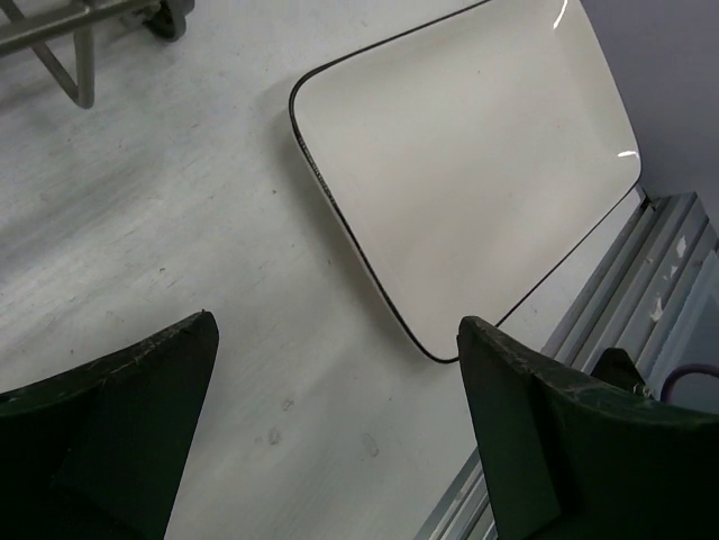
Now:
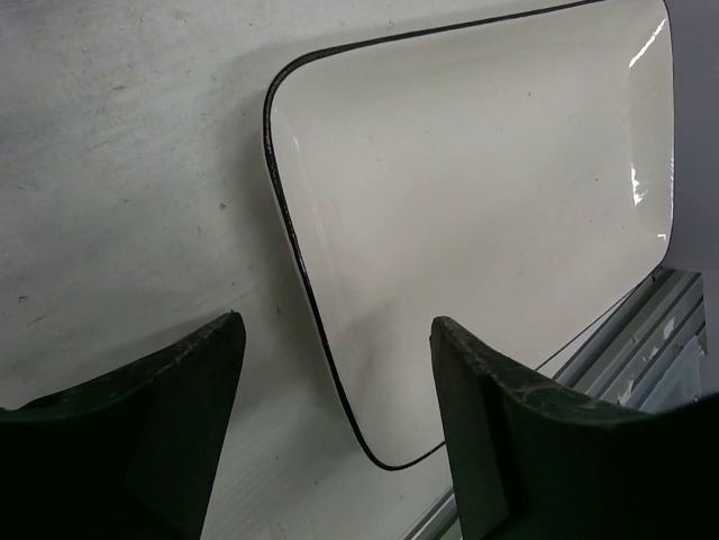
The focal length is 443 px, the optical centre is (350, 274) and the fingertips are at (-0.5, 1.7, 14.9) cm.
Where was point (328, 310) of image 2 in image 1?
[367, 251]
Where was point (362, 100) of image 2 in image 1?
[353, 98]
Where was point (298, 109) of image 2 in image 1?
[312, 111]
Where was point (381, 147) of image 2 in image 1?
[375, 130]
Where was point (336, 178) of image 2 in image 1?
[349, 157]
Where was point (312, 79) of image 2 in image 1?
[316, 88]
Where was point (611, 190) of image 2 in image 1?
[574, 133]
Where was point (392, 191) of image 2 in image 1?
[392, 161]
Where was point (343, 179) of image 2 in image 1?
[354, 157]
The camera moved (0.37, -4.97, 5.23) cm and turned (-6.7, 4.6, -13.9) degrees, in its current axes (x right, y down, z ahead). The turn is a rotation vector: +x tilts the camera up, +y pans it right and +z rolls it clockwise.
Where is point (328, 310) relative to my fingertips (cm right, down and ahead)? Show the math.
Same point in image 1: (367, 251)
Lens distortion: small
With the camera's turn undone = (367, 251) rotated by (6.7, -4.6, 13.9) degrees = (343, 200)
Parallax in y = 200 − 310 = -110 px
Pixels from centre = 200 − 274 = -74 px
Depth = (focal length × move down − pixels from centre × move ahead) ÷ parallax = (443 × (-4.97) − (-74) × 5.23) ÷ (-110) = (-2201.71 − (-387.02)) ÷ (-110) = -1814.69 ÷ (-110) = 16.5 cm
Right of the camera = (x − centre x) × depth ÷ focal length = (328 − 350) × 16.5 ÷ 443 = -0.8 cm
Down from the camera = (y − centre y) × depth ÷ focal length = (310 − 274) × 16.5 ÷ 443 = 1.3 cm
Offset = (right, down, depth) − fingertips = (-0.8, 1.3, 16.5) − (-0.5, 1.7, 14.9) = (-0.3, -0.4, 1.6) cm
Between the fingers? maybe
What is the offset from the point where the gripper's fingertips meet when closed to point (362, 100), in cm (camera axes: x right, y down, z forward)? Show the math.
Same point in image 1: (353, 98)
Lens distortion: small
With the camera's turn undone = (353, 98) rotated by (6.7, -4.6, 13.9) degrees = (368, 37)
Parallax in y = 37 − 100 = -63 px
Pixels from centre = 37 − 274 = -237 px
Depth = (focal length × move down − pixels from centre × move ahead) ÷ parallax = (443 × (-4.97) − (-237) × 5.23) ÷ (-63) = (-2201.71 − (-1239.51)) ÷ (-63) = -962.2 ÷ (-63) = 15.3 cm
Right of the camera = (x − centre x) × depth ÷ focal length = (362 − 350) × 15.3 ÷ 443 = 0.4 cm
Down from the camera = (y − centre y) × depth ÷ focal length = (100 − 274) × 15.3 ÷ 443 = -6.0 cm
Offset = (right, down, depth) − fingertips = (0.4, -6.0, 15.3) − (-0.5, 1.7, 14.9) = (0.9, -7.7, 0.4) cm
Between the fingers? no
